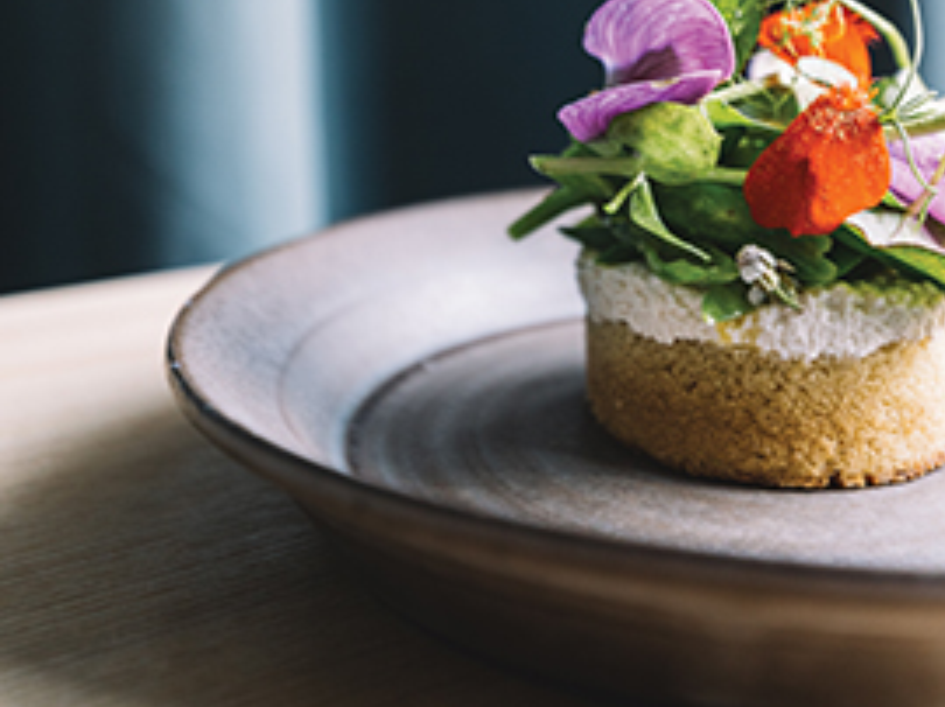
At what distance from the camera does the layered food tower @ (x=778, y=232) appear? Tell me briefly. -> Depth: 39.5 centimetres.
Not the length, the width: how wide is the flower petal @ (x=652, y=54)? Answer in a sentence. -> That'd be about 2.2 centimetres.
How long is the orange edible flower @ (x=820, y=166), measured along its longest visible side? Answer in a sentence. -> I'd put the orange edible flower @ (x=820, y=166) at 2.6 centimetres.
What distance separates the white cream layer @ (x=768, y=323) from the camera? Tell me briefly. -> Looks like 39.8 centimetres.
